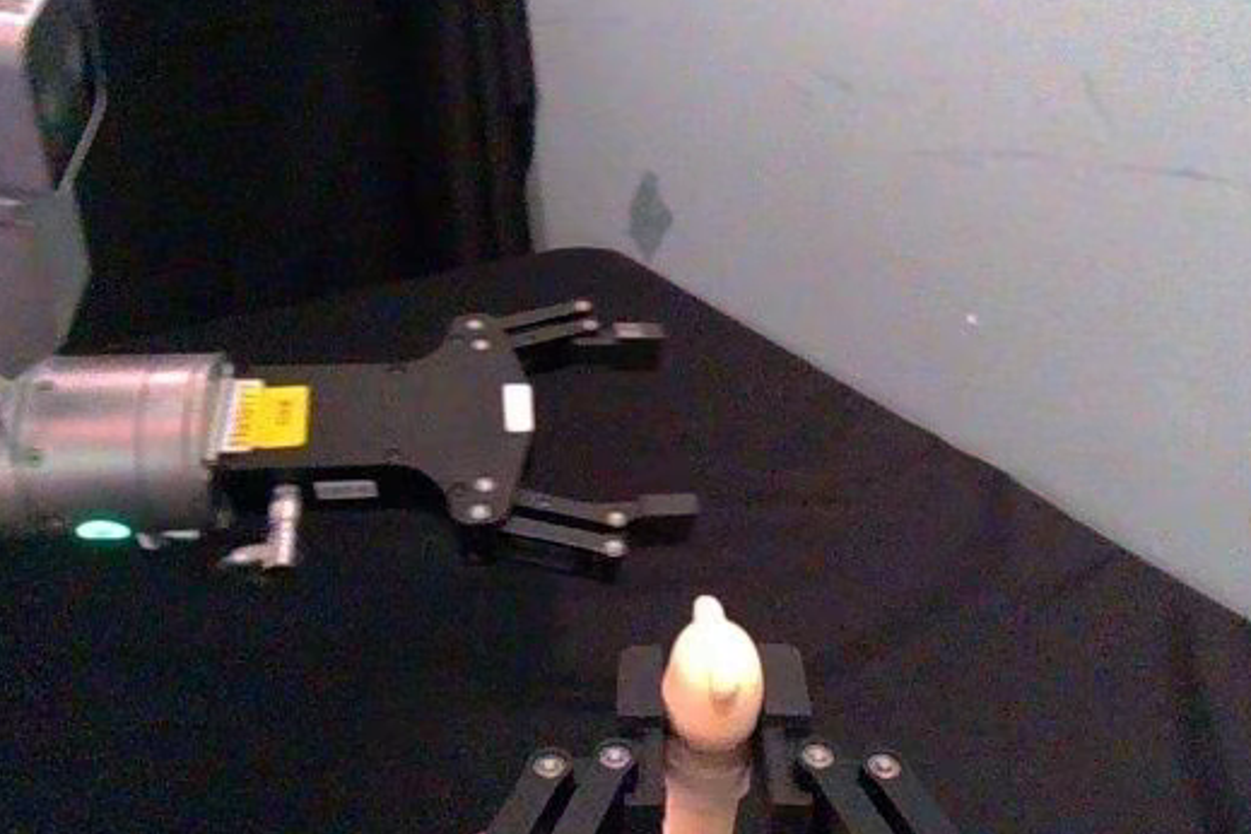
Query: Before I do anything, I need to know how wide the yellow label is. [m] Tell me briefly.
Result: About 0.024 m across.
